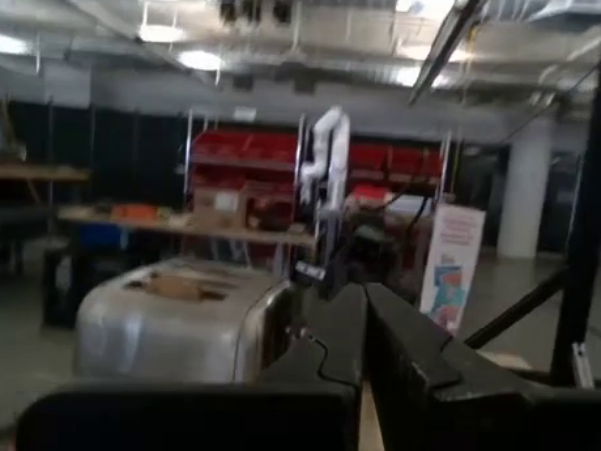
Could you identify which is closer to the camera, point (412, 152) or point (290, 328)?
point (290, 328)

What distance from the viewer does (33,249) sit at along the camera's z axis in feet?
14.81

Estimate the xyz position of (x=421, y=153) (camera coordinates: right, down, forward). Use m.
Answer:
(1.489, -0.883, 5.119)

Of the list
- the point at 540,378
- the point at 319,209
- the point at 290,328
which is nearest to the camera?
the point at 290,328

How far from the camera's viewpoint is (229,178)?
509.7cm

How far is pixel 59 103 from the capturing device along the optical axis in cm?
500.9

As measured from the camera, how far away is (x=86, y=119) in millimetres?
4935

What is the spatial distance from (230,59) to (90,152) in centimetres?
191.4

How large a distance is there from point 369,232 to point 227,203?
8.540 feet

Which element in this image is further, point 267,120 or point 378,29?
point 267,120

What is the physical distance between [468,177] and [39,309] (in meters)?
4.68

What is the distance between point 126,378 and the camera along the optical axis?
1.703 feet

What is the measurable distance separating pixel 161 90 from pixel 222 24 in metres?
1.12

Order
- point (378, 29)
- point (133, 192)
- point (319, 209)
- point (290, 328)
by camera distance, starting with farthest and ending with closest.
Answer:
point (133, 192) → point (378, 29) → point (319, 209) → point (290, 328)

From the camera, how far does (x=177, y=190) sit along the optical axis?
501.9cm

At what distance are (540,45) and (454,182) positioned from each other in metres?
1.74

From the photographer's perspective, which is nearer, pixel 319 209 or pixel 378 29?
pixel 319 209

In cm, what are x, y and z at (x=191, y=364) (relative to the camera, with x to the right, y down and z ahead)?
(-12.6, 16.1, 49.8)

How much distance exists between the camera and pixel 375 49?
4696 millimetres

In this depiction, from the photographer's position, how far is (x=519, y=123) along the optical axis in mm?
5053

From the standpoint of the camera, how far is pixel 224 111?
520.6 cm

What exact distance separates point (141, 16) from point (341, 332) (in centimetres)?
536.4

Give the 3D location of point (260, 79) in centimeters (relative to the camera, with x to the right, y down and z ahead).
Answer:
(-47.1, -176.3, 517.2)
